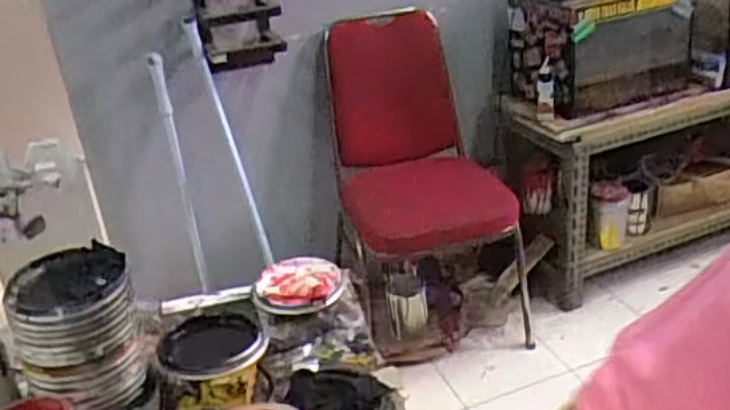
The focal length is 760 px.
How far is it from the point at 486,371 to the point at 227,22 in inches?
43.28

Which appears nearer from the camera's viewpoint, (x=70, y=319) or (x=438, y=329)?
(x=70, y=319)

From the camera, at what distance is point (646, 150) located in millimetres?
2216

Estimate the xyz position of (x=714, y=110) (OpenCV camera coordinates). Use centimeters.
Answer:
(105.9, -28.7, 226.4)

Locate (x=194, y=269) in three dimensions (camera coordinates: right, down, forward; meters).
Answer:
(-0.538, 0.202, 2.426)

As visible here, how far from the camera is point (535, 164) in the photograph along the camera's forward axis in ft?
7.300

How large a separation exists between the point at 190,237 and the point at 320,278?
4.820 ft

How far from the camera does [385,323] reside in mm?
2135

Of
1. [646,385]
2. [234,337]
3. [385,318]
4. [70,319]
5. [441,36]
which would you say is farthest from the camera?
[441,36]

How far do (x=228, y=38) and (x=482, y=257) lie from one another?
36.78 inches

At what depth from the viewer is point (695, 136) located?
2.281 m

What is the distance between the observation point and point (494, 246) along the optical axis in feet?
7.232

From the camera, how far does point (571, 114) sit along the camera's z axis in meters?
2.153

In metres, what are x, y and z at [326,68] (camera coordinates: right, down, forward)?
(-0.111, -0.392, 2.190)

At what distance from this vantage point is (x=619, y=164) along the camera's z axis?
2.177m

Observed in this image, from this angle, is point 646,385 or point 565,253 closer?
point 646,385

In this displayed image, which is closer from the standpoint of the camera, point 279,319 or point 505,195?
point 279,319

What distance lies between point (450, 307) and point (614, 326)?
473mm

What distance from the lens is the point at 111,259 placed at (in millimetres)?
694

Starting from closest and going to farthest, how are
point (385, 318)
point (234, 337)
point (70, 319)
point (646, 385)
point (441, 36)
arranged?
point (646, 385), point (70, 319), point (234, 337), point (385, 318), point (441, 36)

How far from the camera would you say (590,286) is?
2.235m

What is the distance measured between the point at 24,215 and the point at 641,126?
1.804 metres

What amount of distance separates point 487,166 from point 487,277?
34.3 cm
